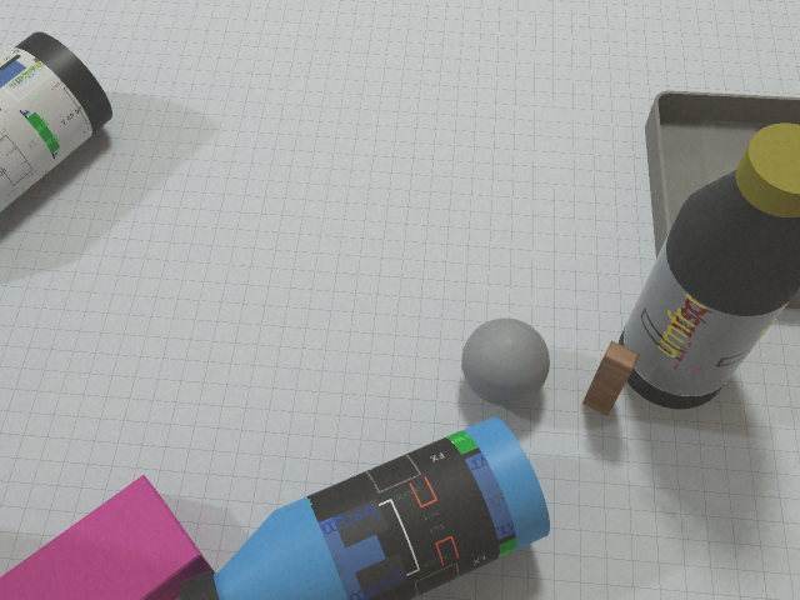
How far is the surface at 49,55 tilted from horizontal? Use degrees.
13
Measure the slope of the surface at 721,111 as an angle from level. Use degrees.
90
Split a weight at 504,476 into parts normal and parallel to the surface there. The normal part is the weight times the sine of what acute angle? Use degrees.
80
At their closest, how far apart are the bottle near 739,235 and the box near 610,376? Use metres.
0.011
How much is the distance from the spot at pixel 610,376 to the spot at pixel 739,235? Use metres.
0.093
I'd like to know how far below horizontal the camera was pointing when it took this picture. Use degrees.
60
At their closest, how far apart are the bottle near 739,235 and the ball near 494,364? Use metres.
0.037
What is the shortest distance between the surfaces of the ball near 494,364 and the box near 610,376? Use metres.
0.019
